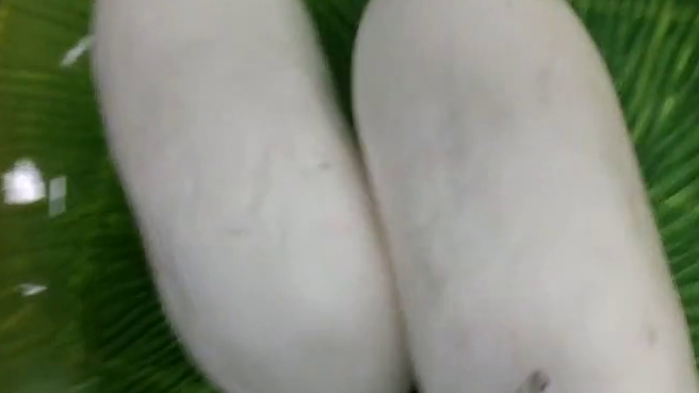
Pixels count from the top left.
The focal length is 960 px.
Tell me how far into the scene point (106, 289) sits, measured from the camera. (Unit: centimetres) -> 26.2 cm.
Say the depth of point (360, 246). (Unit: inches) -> 7.5 in from the camera.
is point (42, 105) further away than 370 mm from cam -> no
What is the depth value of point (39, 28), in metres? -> Roughly 0.248 m from the viewpoint.
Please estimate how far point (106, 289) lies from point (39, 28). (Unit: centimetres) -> ~6.7 cm
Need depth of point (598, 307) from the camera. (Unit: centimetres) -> Point (598, 307) sits about 15.5 cm away.
